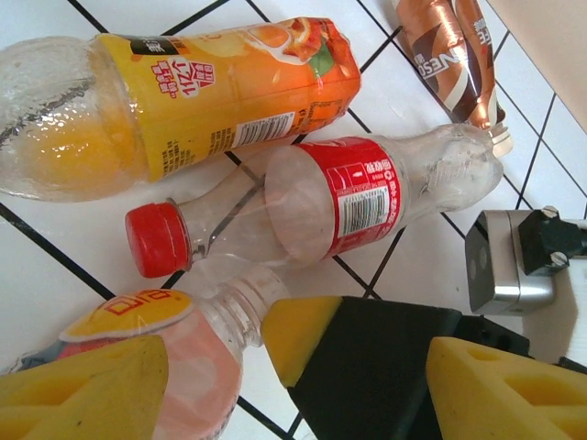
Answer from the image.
Ignore everything else; how wide is the red cap, in inches?
That'd be about 0.9 inches.

How far is the red cap from me, looking through this camera, in inches?
The depth is 5.5 inches.

Tell me how far into the scene the red label at (359, 171) sits, measured from the camera. (Unit: inches)
6.9 inches from the camera.

